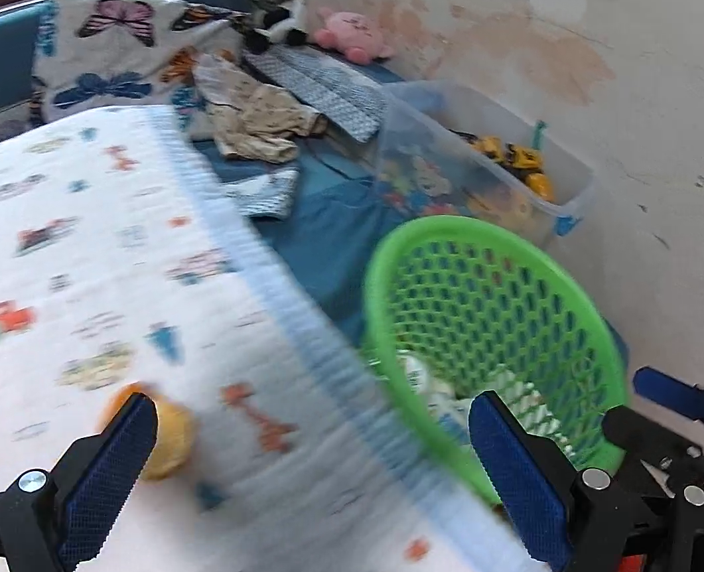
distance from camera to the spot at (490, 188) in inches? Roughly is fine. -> roughly 27 in
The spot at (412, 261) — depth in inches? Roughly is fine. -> roughly 14 in
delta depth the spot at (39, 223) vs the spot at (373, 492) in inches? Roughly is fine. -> roughly 2 in
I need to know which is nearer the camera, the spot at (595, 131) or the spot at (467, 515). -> the spot at (467, 515)
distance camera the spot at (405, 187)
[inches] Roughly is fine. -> roughly 33 in
